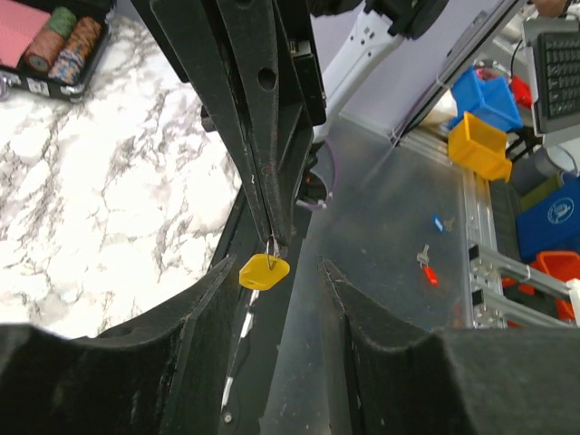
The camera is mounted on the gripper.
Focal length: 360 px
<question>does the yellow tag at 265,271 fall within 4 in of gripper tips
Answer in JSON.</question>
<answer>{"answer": true}</answer>
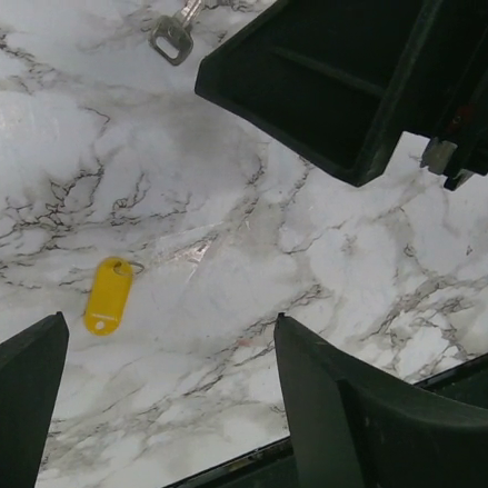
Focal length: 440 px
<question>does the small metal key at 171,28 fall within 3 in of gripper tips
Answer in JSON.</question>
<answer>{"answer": false}</answer>
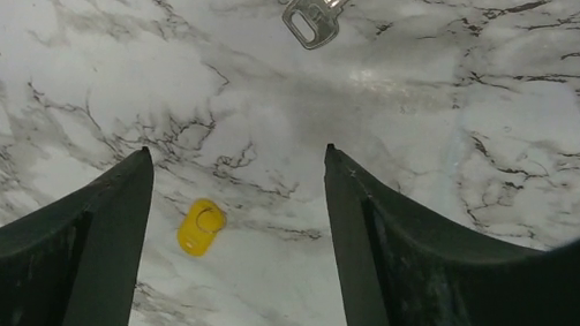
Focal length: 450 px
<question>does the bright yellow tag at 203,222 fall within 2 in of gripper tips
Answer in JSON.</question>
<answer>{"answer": false}</answer>
